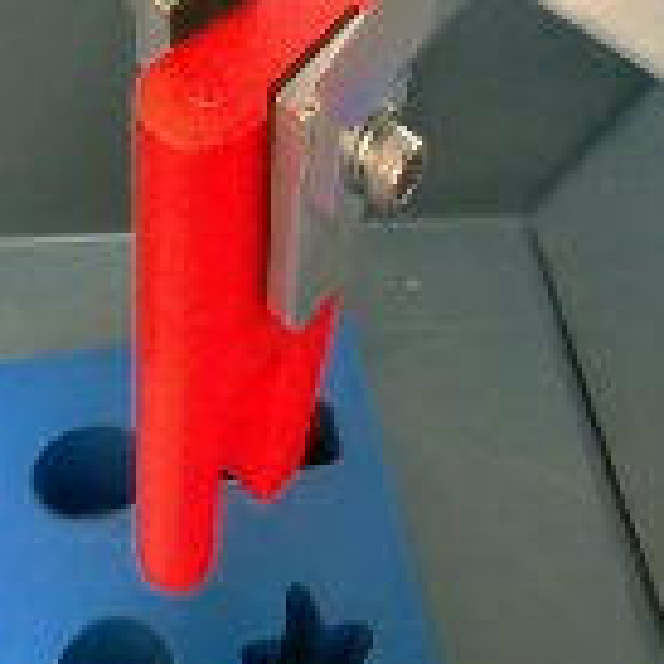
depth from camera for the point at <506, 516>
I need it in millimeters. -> 348 millimeters
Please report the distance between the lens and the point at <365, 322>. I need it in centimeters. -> 39.0 centimeters
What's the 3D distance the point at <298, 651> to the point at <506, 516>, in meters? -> 0.113 meters
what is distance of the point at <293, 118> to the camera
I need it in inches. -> 4.7 inches
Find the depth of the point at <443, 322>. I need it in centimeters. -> 39.7 centimeters
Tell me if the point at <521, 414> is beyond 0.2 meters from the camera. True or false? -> True
